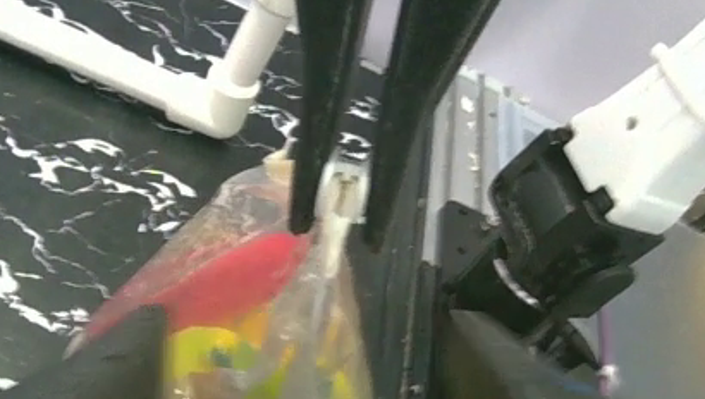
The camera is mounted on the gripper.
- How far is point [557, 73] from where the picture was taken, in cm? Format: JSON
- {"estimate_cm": 71.4}
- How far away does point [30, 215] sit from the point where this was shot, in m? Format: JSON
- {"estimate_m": 0.403}
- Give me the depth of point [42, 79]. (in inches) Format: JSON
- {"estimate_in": 18.6}
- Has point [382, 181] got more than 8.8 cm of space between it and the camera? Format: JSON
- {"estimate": true}
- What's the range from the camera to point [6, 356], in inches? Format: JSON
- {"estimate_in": 13.6}
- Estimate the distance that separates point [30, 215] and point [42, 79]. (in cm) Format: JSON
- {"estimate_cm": 11.2}
